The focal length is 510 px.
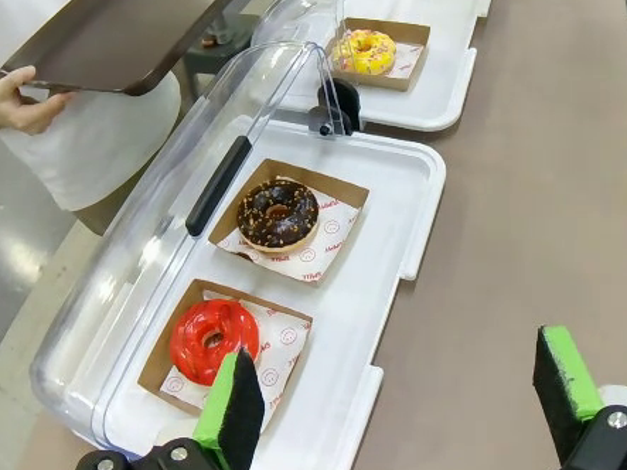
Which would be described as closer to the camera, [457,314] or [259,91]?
[259,91]

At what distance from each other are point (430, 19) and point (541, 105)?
253 mm

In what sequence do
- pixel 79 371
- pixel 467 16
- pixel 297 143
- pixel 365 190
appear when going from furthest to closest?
pixel 467 16 → pixel 297 143 → pixel 365 190 → pixel 79 371

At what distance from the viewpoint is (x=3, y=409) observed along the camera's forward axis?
1425mm

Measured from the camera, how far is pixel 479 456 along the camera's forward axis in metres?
0.425

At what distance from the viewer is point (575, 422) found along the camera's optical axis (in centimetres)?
9.7

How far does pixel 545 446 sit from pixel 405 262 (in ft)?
0.765

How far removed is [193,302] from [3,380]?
4.620 feet

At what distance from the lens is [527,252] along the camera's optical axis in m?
0.529

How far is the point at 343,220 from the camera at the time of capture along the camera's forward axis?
57.4 cm

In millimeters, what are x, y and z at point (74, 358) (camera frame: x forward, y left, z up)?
(354, 182, -95)

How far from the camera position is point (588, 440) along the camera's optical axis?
3.32 inches

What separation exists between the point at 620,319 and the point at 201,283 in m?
0.446

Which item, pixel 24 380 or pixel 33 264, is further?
pixel 33 264

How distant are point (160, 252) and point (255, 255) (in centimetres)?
18.6

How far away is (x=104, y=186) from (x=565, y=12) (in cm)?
83.4

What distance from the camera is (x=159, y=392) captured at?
0.481m

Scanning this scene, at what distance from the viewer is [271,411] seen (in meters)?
0.470

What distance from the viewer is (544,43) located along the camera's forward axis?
71.6 cm

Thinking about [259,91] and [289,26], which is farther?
[289,26]

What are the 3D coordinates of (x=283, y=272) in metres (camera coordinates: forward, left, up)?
(0.537, 0.031, -0.039)

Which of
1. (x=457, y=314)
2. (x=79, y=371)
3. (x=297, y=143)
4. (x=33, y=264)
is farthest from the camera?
(x=33, y=264)

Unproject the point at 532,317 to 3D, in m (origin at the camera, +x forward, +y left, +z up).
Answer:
(0.489, -0.223, -0.088)
